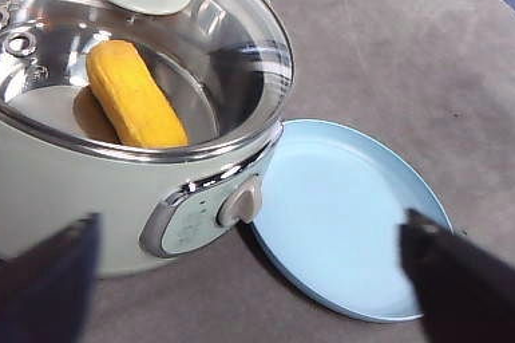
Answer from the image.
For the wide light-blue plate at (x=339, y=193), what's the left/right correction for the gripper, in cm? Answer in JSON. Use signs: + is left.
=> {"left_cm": -7.8}
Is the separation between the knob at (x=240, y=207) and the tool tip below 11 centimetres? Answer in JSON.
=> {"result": false}
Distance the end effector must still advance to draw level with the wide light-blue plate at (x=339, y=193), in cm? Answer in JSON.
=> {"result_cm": 36.7}
